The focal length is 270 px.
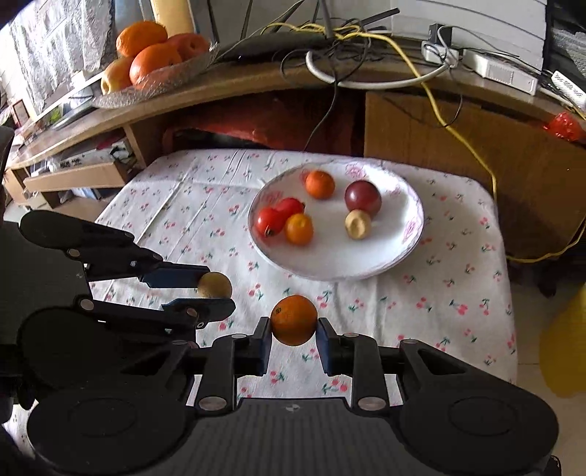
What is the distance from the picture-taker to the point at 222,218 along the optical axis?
33.6 centimetres

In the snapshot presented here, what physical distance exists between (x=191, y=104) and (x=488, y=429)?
45.3 cm

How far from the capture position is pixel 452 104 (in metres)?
0.26

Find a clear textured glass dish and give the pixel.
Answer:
(154,82)

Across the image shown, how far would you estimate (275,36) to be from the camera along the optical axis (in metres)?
0.39

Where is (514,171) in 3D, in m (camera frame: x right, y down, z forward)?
(0.317, -0.125, 0.284)

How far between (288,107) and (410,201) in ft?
0.93

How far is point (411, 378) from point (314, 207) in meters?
0.27

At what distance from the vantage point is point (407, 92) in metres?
0.28

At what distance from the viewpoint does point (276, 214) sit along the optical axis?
0.872ft

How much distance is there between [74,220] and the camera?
131 millimetres

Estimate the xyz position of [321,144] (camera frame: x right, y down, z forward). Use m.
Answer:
(0.047, -0.202, 0.458)

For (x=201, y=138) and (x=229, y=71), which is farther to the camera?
(x=201, y=138)

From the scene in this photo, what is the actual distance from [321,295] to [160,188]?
1.052ft

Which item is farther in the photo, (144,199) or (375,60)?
(144,199)

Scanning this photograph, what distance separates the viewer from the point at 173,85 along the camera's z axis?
1.066ft

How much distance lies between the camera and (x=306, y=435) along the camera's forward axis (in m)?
0.05
